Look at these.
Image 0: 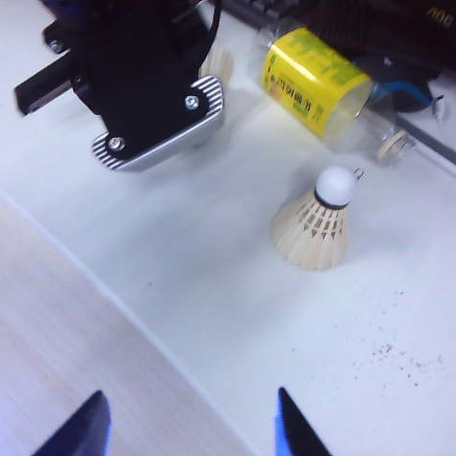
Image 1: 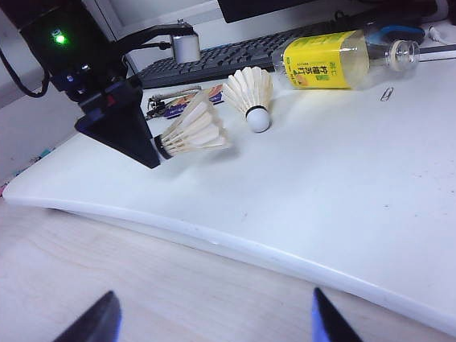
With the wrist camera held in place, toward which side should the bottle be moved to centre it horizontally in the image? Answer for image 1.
left

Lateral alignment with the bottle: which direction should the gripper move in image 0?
right

